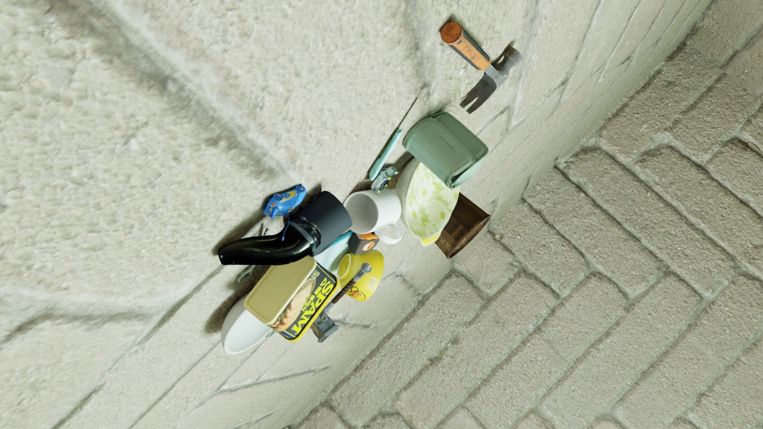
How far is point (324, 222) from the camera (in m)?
0.816
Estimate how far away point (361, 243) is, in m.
1.111
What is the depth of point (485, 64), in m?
0.860
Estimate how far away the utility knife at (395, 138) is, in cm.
89.8
